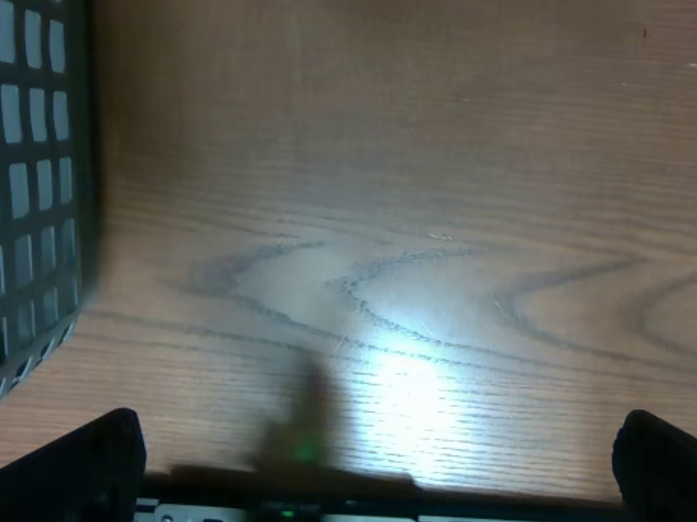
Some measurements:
1. Range to pixel <365, 66>?
A: 0.161 m B: 0.312 m
B
2. Give the 3D distance separating pixel <239, 172> and pixel <186, 217>.
A: 0.023 m B: 0.108 m C: 0.049 m D: 0.234 m
C
3. Camera distance of pixel <233, 172>?
A: 1.579 m B: 0.334 m C: 0.726 m
B
4. Give me the depth of pixel <173, 32>.
A: 0.189 m B: 0.523 m C: 0.314 m
C
